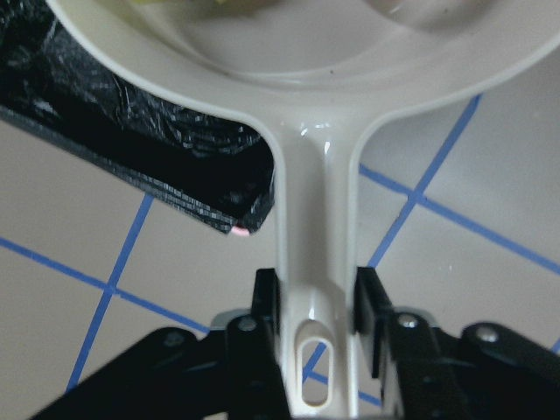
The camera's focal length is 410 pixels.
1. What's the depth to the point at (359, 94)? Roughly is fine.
17 cm.
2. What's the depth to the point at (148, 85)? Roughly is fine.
14 cm.
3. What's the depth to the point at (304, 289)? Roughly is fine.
16 cm.
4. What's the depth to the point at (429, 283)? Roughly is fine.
43 cm.
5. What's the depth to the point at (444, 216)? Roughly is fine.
41 cm.
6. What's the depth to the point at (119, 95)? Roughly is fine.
38 cm.
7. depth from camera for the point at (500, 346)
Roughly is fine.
10 cm.
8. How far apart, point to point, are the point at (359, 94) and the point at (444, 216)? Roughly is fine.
28 cm.
